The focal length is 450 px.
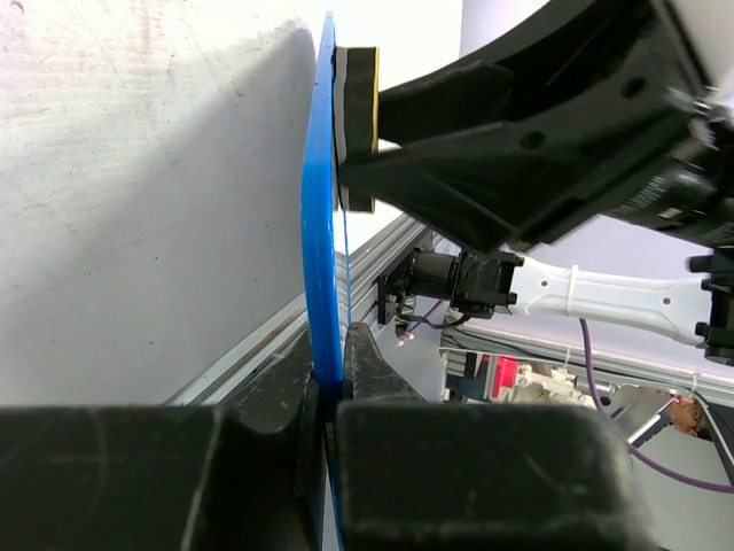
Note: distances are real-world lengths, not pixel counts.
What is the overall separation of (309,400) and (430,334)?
0.774 m

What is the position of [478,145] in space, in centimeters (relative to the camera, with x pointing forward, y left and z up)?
(17.2, -4.6, 5.1)

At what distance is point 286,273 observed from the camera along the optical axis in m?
0.344

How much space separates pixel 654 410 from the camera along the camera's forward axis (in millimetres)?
798

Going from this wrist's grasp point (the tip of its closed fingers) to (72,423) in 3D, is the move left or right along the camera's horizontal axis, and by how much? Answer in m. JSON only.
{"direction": "left", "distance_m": 0.016}

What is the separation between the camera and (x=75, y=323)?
7.59 inches

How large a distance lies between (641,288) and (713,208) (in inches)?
12.58

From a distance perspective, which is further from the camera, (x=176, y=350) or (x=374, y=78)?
(x=176, y=350)

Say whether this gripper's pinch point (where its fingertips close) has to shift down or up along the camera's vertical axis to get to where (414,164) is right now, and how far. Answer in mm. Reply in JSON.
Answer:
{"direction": "up", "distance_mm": 64}

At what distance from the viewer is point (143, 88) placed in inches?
8.06

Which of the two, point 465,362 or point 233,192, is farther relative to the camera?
point 465,362

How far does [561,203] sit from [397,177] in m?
0.069

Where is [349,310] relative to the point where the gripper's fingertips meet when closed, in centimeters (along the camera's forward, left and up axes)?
(31.2, 0.4, -1.4)

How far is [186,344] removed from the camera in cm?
25.8

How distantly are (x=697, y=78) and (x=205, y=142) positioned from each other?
220 mm

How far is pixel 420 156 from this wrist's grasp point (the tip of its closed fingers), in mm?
80

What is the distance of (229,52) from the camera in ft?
0.821

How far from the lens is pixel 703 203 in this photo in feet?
0.655

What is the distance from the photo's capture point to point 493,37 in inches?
27.85

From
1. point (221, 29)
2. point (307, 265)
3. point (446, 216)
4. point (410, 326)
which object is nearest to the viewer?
point (307, 265)

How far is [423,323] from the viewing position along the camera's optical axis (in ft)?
2.439

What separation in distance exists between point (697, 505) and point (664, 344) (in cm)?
264.7

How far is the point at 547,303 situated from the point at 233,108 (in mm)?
411

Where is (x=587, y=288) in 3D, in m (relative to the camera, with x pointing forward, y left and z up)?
(0.506, -0.259, -0.010)

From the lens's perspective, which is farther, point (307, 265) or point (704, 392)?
point (704, 392)

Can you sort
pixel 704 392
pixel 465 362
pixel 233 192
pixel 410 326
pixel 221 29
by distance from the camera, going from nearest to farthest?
pixel 221 29 < pixel 233 192 < pixel 410 326 < pixel 704 392 < pixel 465 362

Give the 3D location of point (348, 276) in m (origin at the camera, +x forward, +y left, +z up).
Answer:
(0.448, 0.010, 0.004)
